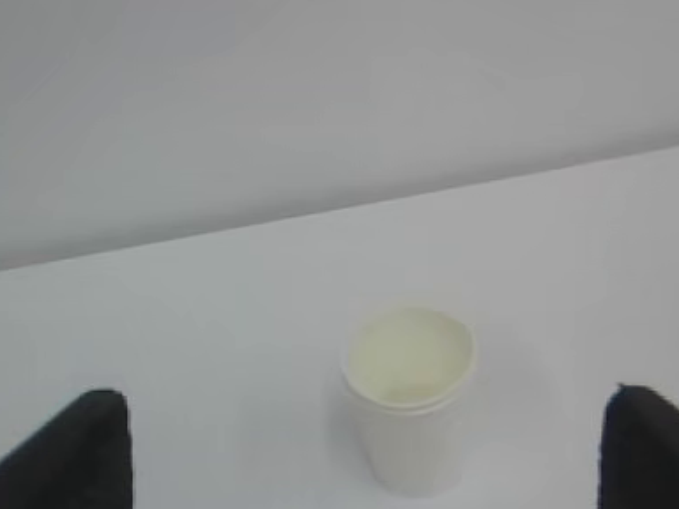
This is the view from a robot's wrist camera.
### How far into the scene is the spot at pixel (228, 117), counting from the camera in inches?
25.7 in

### The spot at pixel (536, 364) is how far from the camera in inches?
21.4 in

### The spot at pixel (501, 48) from the spot at pixel (177, 117), distance in inches?
9.7 in

### I'm wondering how far the spot at pixel (174, 303) is from the spot at pixel (228, 117). Answer in inches.
5.7 in

### Find the distance between the spot at pixel (57, 433) and the camera. Answer in inches.
4.1 in

